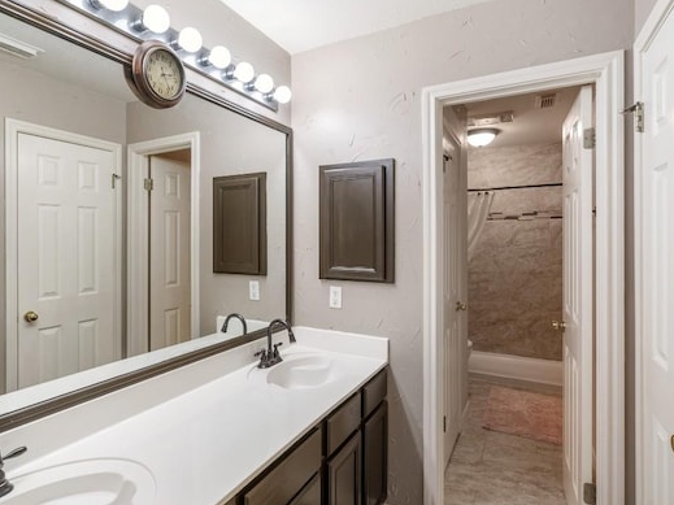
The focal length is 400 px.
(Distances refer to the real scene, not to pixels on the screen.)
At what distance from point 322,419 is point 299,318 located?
2.87 feet

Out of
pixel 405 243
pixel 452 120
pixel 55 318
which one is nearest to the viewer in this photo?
pixel 55 318

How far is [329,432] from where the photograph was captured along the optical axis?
1430mm

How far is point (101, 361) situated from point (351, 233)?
1.24 metres

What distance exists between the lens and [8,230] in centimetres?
101

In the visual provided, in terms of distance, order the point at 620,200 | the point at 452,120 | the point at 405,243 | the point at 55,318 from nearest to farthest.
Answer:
the point at 55,318
the point at 620,200
the point at 405,243
the point at 452,120

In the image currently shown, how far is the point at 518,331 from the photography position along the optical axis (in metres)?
4.03

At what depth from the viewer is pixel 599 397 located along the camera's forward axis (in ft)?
5.45

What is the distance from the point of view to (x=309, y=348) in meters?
2.14

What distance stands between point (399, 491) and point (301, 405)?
98 cm

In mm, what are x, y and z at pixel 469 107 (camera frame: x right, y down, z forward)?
(912, -1010, 2891)

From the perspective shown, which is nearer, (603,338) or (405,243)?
(603,338)

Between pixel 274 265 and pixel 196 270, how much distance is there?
0.50 m

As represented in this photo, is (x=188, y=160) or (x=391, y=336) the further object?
(x=391, y=336)

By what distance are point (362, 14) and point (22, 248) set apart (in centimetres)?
166

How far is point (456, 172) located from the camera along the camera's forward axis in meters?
2.64

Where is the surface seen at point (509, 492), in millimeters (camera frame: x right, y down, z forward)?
(946, 1326, 2298)

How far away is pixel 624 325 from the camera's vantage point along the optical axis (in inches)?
63.0

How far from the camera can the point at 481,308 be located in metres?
4.20

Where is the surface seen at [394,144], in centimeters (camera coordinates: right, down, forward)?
(27, -52, 197)

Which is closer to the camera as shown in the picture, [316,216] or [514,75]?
[514,75]

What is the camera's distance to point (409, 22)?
1933 mm

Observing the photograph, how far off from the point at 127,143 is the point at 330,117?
1.09 metres
